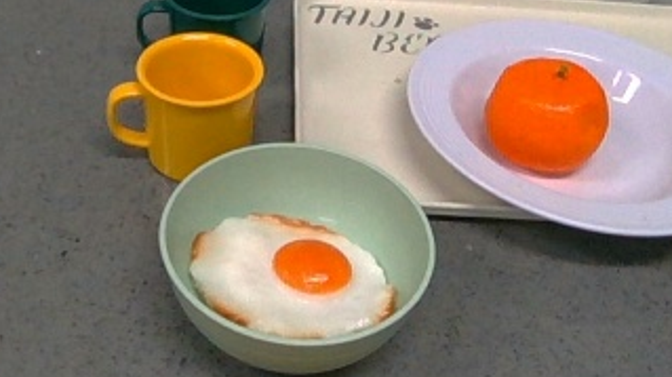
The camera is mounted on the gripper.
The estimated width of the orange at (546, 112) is 73 mm.
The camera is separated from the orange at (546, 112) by 507 mm.
